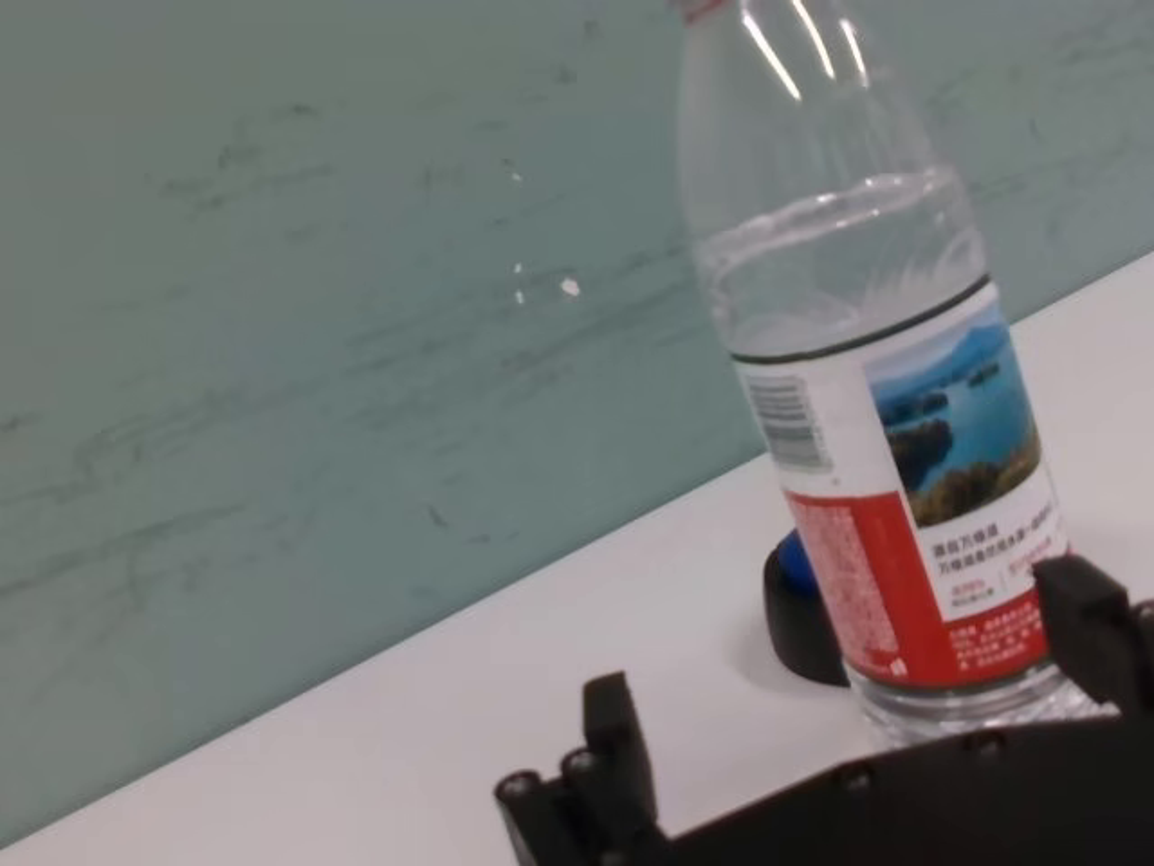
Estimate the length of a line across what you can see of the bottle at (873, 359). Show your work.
Physical size ≈ 5.9 cm
Edge pixels: (749, 398), (1003, 320)
Size in the image = √((1003 - 749)² + (398 - 320)²) = 266 px
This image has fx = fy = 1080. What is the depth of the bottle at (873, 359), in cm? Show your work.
Depth = focal length × physical size / size in the image = 1080 × 5.9 / 266 = 24.0 cm
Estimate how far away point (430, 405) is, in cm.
51.2
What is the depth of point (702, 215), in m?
0.254
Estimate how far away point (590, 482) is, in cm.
54.7
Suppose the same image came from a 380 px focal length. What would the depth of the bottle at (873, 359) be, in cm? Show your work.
Depth = focal length × physical size / size in the image = 380 × 5.9 / 266 = 8.4 cm
